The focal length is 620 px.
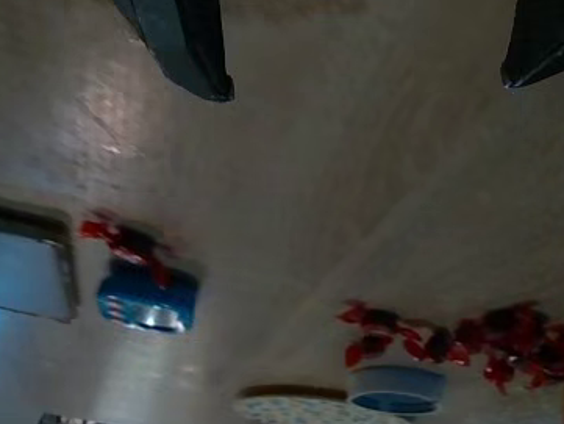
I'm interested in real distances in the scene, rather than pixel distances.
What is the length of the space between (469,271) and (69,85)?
0.720 ft

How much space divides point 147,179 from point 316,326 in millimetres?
203

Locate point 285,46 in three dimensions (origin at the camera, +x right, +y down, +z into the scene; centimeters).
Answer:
(0.1, -5.4, 20.0)

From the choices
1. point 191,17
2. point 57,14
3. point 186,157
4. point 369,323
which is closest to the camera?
point 191,17

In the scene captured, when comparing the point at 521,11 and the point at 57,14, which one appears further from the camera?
the point at 57,14

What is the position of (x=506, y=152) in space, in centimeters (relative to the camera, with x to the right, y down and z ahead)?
(8.5, -2.2, 23.1)

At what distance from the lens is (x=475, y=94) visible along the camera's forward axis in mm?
206

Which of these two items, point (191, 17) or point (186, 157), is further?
point (186, 157)

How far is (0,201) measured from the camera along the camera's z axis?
0.343 meters

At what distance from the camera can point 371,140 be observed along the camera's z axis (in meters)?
0.240

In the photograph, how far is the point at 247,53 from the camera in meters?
0.206

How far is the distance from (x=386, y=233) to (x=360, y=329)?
0.156 m

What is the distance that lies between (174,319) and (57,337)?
20.9 cm

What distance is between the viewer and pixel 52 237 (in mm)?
368

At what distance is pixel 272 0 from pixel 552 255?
0.653 ft

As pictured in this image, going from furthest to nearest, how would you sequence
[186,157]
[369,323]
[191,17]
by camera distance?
[369,323] > [186,157] > [191,17]

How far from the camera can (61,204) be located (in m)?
0.335

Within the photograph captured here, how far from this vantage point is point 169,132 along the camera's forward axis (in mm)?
256

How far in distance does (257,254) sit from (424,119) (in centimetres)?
15.6

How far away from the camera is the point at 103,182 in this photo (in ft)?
1.002

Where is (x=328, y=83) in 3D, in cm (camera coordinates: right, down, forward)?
(1.6, -4.5, 21.3)

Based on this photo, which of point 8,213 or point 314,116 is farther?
point 8,213

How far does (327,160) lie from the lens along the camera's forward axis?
25.7 cm
